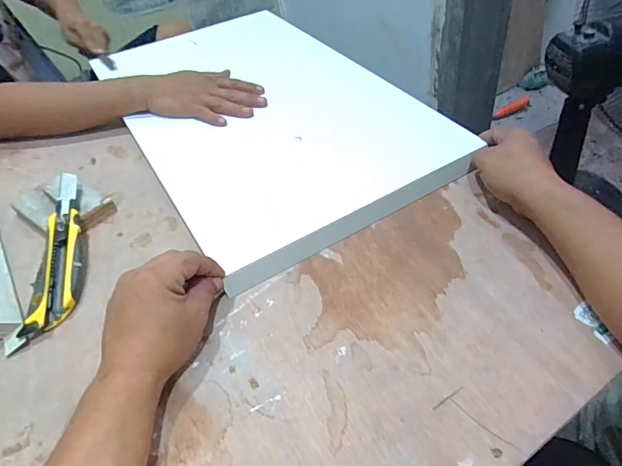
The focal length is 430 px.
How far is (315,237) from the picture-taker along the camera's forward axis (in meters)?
0.46

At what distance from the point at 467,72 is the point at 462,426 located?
83.0cm

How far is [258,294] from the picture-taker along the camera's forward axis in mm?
434

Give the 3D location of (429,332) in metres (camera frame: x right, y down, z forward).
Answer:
(0.107, 0.089, 0.375)

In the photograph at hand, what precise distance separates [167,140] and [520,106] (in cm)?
126.9

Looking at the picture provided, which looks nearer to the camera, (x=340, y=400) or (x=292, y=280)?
(x=340, y=400)

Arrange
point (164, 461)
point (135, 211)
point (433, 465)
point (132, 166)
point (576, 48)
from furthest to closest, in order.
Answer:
point (576, 48) → point (132, 166) → point (135, 211) → point (164, 461) → point (433, 465)

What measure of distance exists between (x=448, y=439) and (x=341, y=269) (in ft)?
0.62

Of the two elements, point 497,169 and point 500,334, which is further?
point 497,169

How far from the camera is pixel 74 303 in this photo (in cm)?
45.1

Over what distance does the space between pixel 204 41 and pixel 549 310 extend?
76.7 centimetres

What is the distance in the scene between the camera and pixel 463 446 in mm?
306

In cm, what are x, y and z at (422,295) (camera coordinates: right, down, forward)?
(10.8, 6.0, 40.4)

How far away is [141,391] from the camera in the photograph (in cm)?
32.9

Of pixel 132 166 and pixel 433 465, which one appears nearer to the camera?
pixel 433 465

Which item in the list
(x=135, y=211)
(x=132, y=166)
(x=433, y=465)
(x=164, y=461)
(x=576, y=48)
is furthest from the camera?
(x=576, y=48)

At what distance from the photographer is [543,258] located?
0.41 metres

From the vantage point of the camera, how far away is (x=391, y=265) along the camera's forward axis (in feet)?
1.43

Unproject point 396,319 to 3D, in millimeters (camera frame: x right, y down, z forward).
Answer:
(80, 80, 389)

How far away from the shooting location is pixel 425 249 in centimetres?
44.5

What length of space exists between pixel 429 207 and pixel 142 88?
44.8cm

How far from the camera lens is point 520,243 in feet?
1.41

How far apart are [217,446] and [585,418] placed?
1.919 feet
